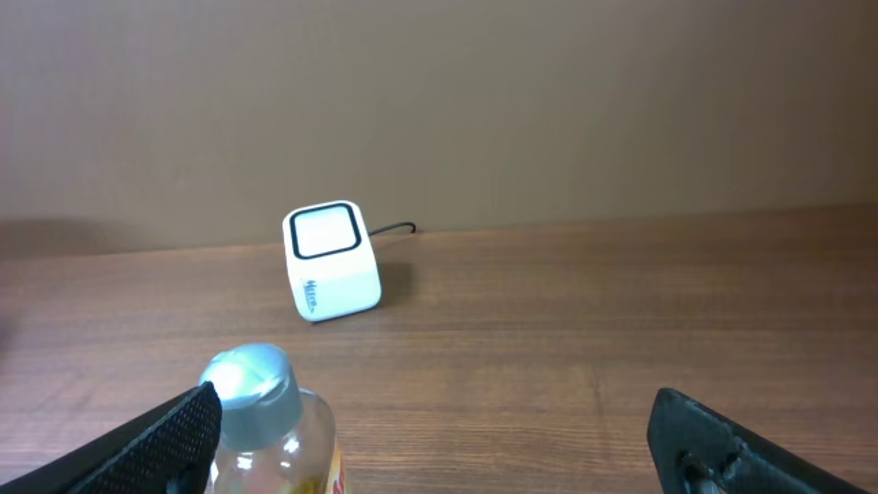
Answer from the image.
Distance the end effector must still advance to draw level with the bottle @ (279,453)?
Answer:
3.9 centimeters
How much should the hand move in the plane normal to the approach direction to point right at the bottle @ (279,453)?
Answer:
5.5 centimeters left, then 5.9 centimeters down
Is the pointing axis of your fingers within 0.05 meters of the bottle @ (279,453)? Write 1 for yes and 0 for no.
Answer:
0
